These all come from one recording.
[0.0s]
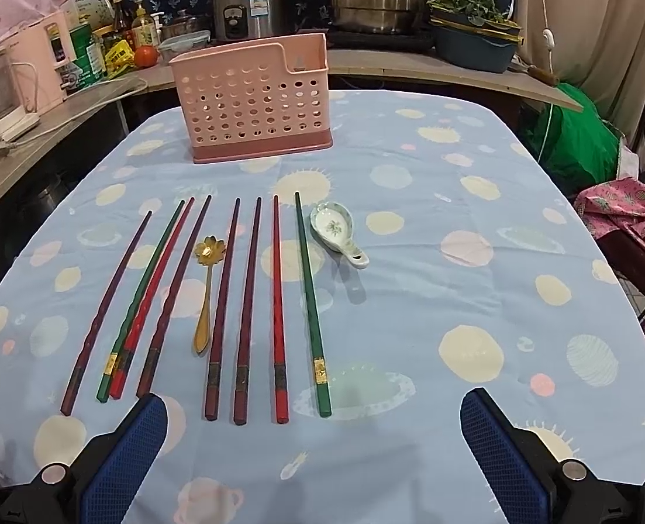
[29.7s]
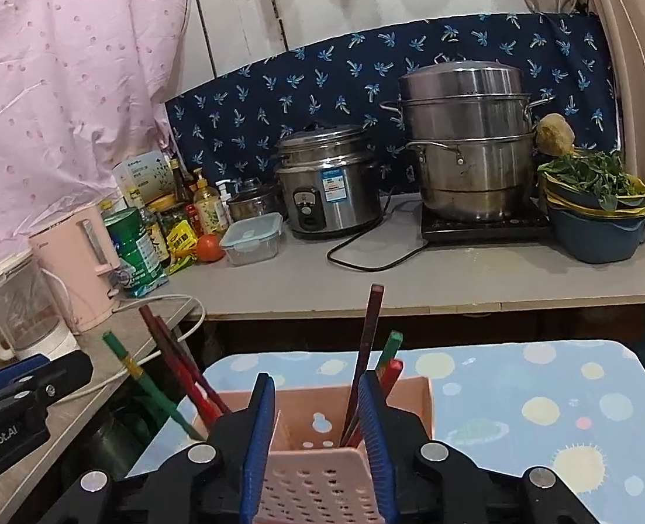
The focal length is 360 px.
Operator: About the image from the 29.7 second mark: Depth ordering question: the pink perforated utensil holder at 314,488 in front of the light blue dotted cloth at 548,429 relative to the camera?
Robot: yep
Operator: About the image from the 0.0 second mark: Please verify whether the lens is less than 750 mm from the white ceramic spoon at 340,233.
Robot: yep
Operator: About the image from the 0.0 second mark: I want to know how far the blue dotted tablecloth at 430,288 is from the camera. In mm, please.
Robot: 274 mm
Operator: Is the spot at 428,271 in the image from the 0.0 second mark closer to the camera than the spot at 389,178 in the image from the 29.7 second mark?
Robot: yep
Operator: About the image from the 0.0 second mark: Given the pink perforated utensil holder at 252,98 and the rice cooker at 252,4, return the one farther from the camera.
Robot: the rice cooker
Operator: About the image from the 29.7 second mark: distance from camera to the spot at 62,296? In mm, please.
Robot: 612 mm
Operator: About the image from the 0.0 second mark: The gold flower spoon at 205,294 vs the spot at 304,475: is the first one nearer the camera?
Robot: nope
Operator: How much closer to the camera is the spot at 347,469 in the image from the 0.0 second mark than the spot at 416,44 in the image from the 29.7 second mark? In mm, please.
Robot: 689 mm
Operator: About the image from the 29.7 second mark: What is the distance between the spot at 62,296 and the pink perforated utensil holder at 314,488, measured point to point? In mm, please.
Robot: 666 mm
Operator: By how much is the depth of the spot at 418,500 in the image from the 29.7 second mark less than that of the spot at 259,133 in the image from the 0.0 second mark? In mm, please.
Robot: 373 mm
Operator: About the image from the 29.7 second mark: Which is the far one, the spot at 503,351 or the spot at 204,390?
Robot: the spot at 503,351
